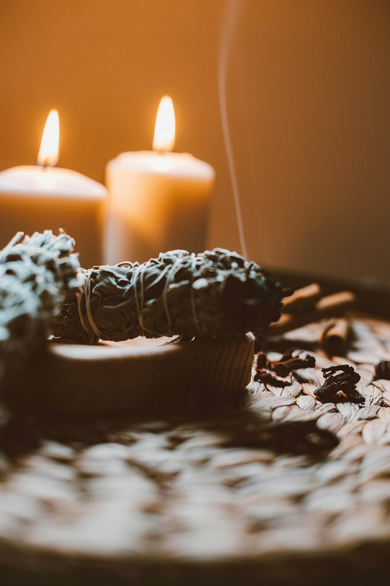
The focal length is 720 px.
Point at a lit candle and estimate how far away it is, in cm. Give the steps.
Pixel: (157, 198)
Edges: (139, 261), (170, 98)
Size in the image = √((170 − 139)² + (261 − 98)²) = 166 px
Real size ≈ 9.3 cm
Depth = focal length × real size / size in the image = 720 × 9.3 / 166 = 40.3 cm
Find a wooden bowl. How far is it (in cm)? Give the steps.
Pixel: (133, 373)
Edges: (12, 387), (252, 359)
Size in the image = √((252 − 12)² + (387 − 359)²) = 242 px
Real size ≈ 10.3 cm
Depth = focal length × real size / size in the image = 720 × 10.3 / 242 = 30.6 cm
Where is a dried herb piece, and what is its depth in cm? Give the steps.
Pixel: (171, 299)
Edges: (61, 312), (287, 290)
Size in the image = √((287 − 61)² + (312 − 290)²) = 227 px
Real size ≈ 10.2 cm
Depth = focal length × real size / size in the image = 720 × 10.2 / 227 = 32.4 cm
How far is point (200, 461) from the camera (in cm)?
28.7
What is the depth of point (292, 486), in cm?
27.4
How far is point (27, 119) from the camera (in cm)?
48.3
